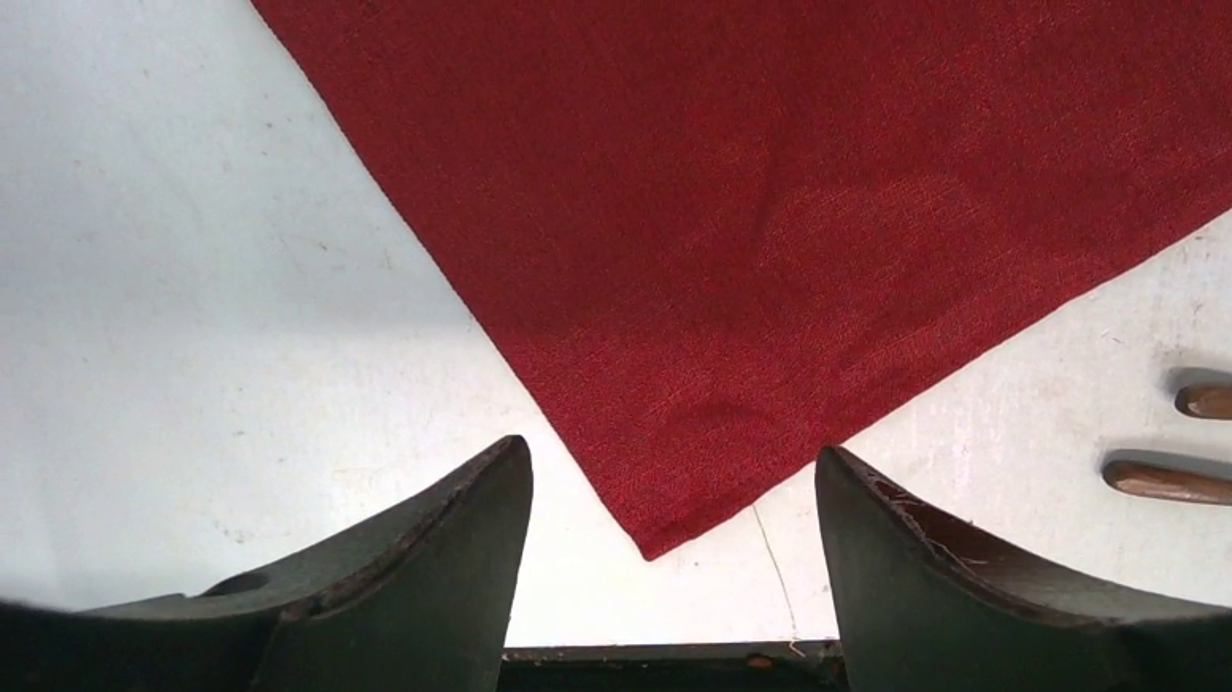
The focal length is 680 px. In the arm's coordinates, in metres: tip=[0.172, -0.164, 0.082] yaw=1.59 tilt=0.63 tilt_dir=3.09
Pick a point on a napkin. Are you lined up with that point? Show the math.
Napkin: at (824, 207)
Going straight down, the gripper lands at: (658, 381)
Error right in the image ≈ 0.052 m
Error up in the image ≈ 0.054 m
Image right, in the arm's axes = (cos(yaw), sin(yaw)) = (cos(1.59), sin(1.59)) = (-0.019, 1.000)
Image up, in the arm's axes = (-sin(yaw), cos(yaw)) = (-1.000, -0.019)
Move = error right × image right + error up × image up = 0.052 × (-0.019, 1.000) + 0.054 × (-1.000, -0.019) = (-0.055, 0.051) m
Goal = tip + move = (0.172, -0.164) + (-0.055, 0.051) = (0.117, -0.113) m
Distance to move = √((-0.055)² + 0.051²) = 0.075 m
Lined up (within 0.02 m)? 0.075 ≥ 0.02, so no
